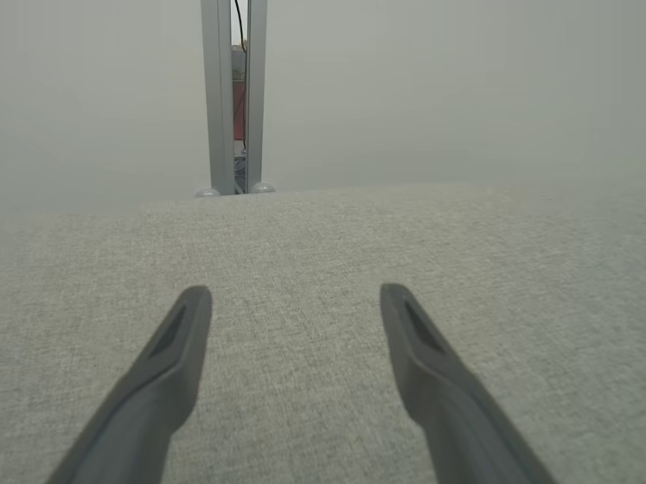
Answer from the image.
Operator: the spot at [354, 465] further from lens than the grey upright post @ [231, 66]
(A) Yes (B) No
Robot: (B) No
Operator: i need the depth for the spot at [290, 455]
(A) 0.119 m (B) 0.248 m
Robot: (A) 0.119 m
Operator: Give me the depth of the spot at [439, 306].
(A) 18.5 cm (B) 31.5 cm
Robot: (A) 18.5 cm
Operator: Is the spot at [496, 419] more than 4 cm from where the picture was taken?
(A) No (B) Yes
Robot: (B) Yes
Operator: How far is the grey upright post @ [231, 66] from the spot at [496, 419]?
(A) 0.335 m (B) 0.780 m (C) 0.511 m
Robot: (C) 0.511 m
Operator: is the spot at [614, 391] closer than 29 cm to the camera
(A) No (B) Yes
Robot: (B) Yes
